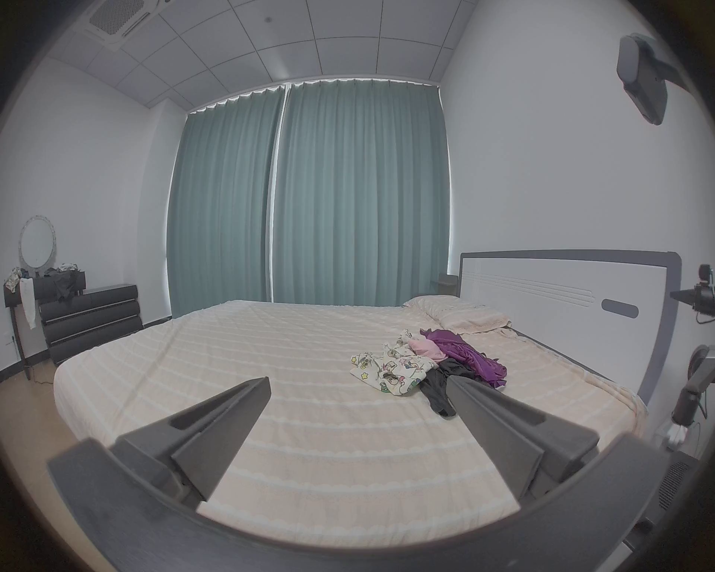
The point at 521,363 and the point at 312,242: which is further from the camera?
the point at 312,242

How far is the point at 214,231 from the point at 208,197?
approx. 0.42 meters

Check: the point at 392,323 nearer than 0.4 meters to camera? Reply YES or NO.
NO

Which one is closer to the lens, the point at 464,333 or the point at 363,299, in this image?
the point at 464,333

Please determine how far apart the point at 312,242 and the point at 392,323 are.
approx. 1.15 meters

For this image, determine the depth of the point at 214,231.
approx. 1.81 meters

